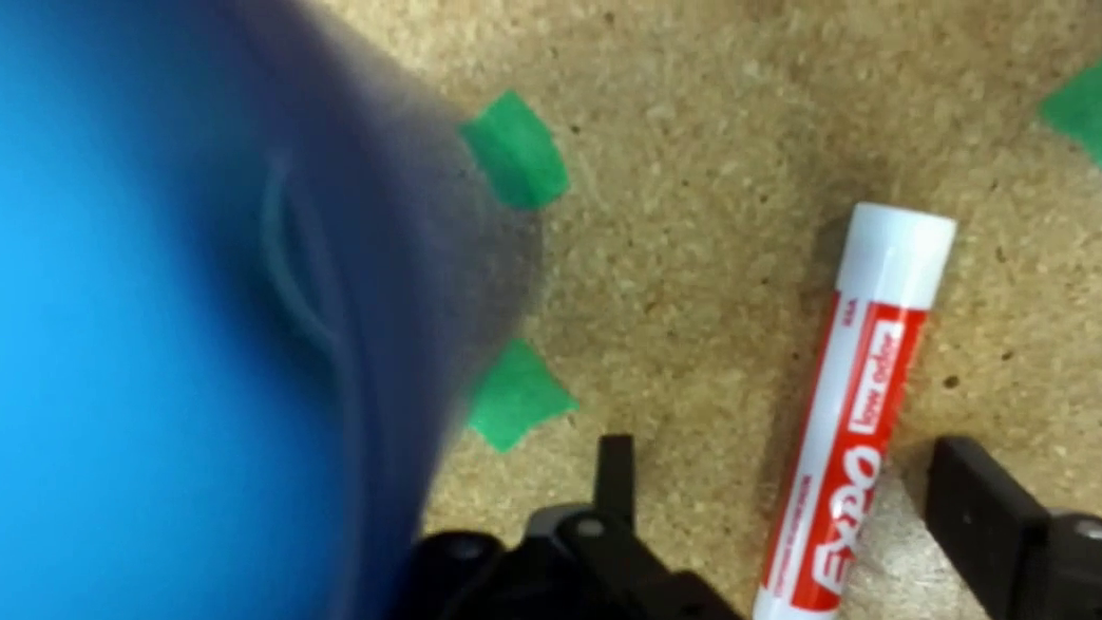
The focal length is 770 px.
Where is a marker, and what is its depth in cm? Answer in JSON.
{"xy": [853, 423], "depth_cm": 14.5}
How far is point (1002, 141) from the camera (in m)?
0.148
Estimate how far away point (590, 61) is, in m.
0.149
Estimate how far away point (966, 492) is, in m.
0.144
